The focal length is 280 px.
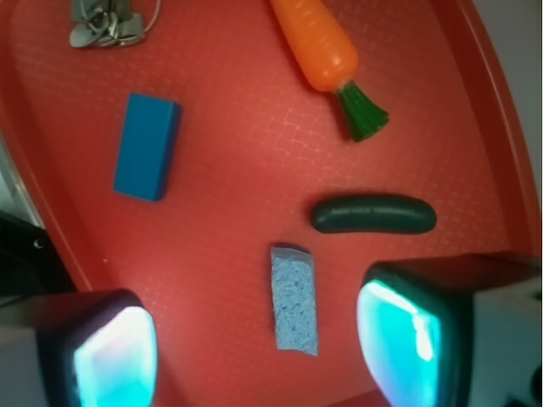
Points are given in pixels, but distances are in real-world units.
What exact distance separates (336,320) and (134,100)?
0.192m

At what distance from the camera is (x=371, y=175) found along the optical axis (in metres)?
0.174

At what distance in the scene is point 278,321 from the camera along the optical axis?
172 mm

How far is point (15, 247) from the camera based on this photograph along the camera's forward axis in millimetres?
182

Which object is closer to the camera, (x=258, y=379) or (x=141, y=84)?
(x=141, y=84)

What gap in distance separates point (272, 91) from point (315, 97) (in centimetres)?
2.6

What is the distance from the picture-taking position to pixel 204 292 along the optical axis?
7.58 inches

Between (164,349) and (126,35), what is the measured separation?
0.703 ft

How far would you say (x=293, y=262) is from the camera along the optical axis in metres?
0.163

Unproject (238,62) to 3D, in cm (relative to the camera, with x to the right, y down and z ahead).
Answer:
(-1.1, -8.8, 16.6)

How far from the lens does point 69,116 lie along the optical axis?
176 mm

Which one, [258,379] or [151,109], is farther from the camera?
[258,379]

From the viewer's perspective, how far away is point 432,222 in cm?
15.7

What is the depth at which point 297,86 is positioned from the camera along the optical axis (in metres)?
0.167

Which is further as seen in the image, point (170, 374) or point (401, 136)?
point (170, 374)

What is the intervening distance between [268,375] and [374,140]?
180 millimetres

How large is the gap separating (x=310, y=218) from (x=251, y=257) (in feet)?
0.152

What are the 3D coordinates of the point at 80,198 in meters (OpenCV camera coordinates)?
(-0.121, -0.006, 0.186)

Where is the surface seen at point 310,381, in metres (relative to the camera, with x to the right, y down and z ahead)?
(0.039, 0.129, 0.202)

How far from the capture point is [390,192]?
0.175 metres

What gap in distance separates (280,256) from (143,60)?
14.6 centimetres
